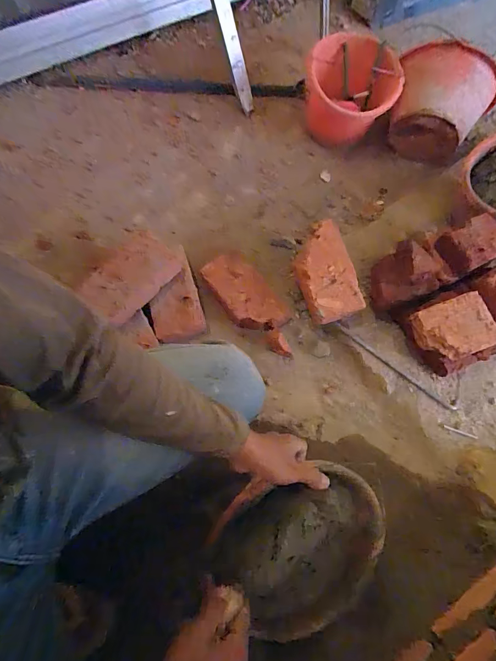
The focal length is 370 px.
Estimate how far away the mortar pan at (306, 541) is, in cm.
50.6
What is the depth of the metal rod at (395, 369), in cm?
75.0
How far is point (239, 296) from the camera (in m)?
0.771
